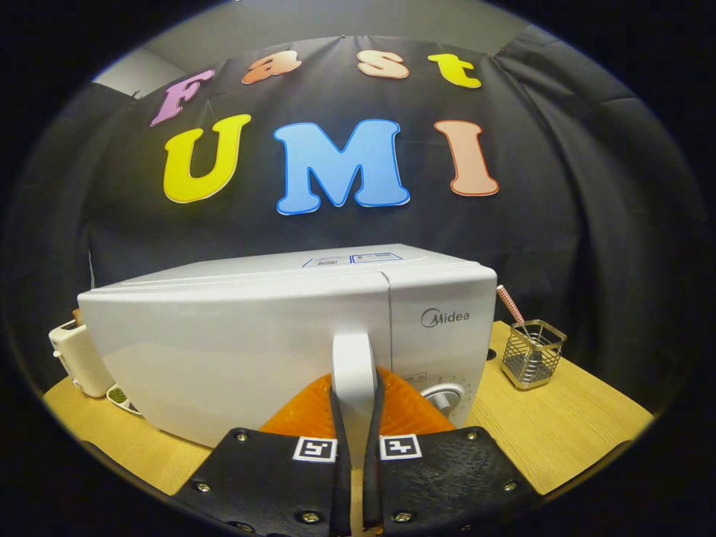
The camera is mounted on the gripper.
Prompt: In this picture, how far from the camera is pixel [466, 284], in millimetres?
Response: 132 millimetres.

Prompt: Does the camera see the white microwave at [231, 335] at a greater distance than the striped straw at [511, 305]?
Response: No.

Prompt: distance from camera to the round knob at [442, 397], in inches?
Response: 5.5 inches.

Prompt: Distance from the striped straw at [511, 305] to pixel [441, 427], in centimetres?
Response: 32.6 centimetres.

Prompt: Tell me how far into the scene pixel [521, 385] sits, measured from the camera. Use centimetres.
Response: 26.6 centimetres.

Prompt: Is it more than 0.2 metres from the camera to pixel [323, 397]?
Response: No.

